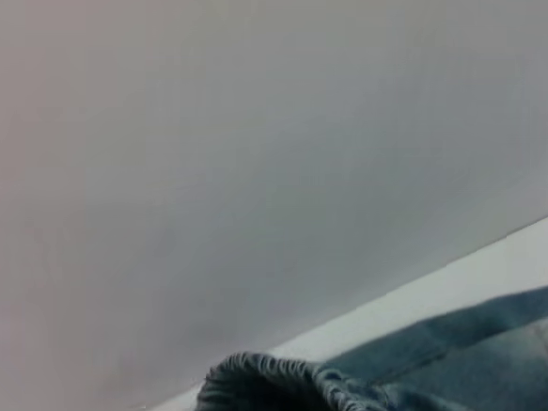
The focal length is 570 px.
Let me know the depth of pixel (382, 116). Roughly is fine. roughly 0.32 m
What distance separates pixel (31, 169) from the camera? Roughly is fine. roughly 0.23 m
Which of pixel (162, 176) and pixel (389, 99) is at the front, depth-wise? pixel (162, 176)
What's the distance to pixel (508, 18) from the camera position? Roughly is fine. roughly 0.32 m
